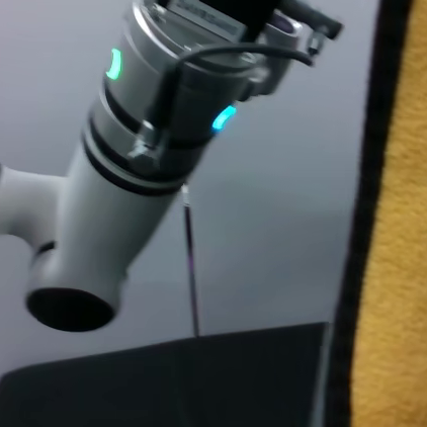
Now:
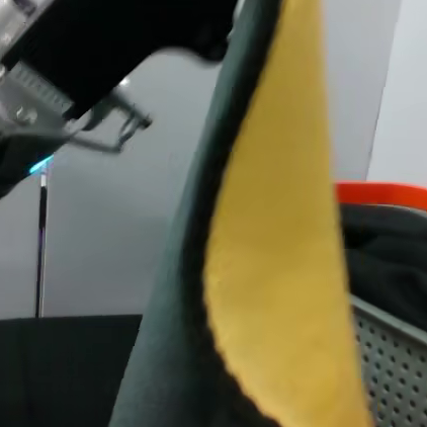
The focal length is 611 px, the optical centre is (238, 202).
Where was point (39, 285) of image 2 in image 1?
[196, 307]
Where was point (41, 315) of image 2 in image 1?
[203, 334]
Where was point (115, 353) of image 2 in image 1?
[280, 370]
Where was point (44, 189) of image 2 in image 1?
[187, 210]
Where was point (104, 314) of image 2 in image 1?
[263, 331]
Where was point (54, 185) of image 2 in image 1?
[196, 205]
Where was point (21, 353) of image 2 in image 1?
[187, 376]
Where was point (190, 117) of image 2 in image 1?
[323, 115]
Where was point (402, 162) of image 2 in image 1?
out of view
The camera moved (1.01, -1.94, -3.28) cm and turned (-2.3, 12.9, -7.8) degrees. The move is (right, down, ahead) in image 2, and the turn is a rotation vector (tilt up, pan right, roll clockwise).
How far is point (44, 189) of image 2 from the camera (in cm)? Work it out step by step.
Same point in image 1: (187, 210)
Lens distortion: small
With the camera's turn undone = (187, 210) rotated by (2.3, -12.9, 7.8) degrees = (45, 168)
Disparity in y = 168 - 189 = -21 px
Pixels from centre = 168 - 202 = -34 px
Depth = (focal length * move down - pixels from centre * move ahead) / disparity = (611 * (-1.94) - (-34) * (-3.28)) / (-21) = (-1185.34 - 111.52) / (-21) = -1296.86 / (-21) = 61.8 cm
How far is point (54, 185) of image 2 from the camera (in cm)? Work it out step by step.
Same point in image 1: (196, 205)
Lens distortion: small
With the camera's turn undone = (196, 205) rotated by (2.3, -12.9, 7.8) degrees = (55, 164)
Disparity in y = 164 - 185 = -21 px
Pixels from centre = 164 - 202 = -38 px
Depth = (focal length * move down - pixels from centre * move ahead) / disparity = (611 * (-1.94) - (-38) * (-3.28)) / (-21) = (-1185.34 - 124.64) / (-21) = -1309.98 / (-21) = 62.4 cm
